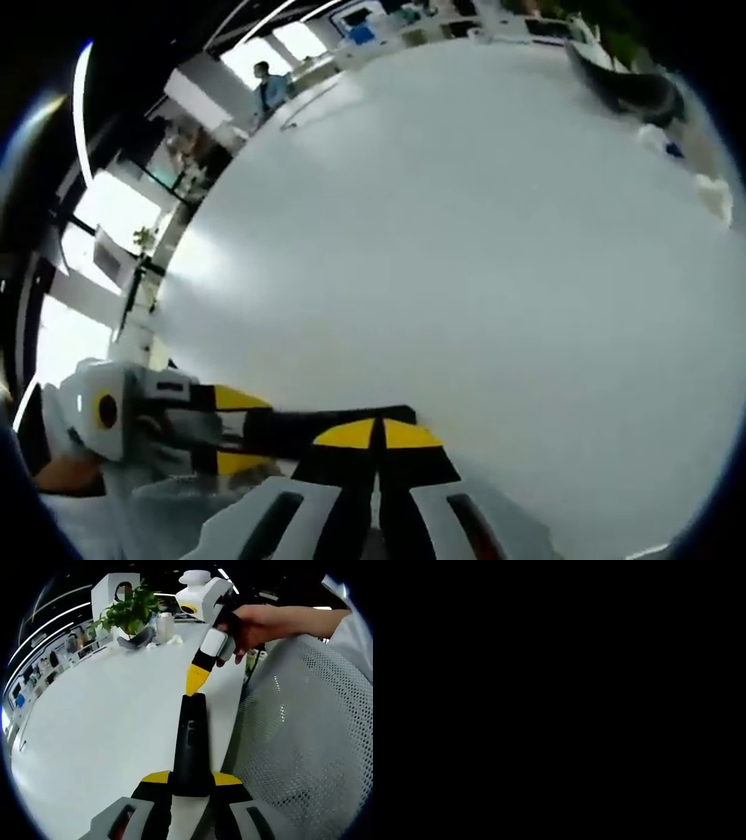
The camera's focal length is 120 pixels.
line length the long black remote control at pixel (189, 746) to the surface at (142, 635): 57 cm.
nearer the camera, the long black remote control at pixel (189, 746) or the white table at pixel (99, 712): The long black remote control.
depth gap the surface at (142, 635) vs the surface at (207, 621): 31 cm.
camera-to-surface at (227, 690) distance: 22 cm.
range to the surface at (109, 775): 11 cm.
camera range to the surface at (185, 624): 103 cm.
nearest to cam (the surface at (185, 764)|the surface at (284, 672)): The surface at (185, 764).
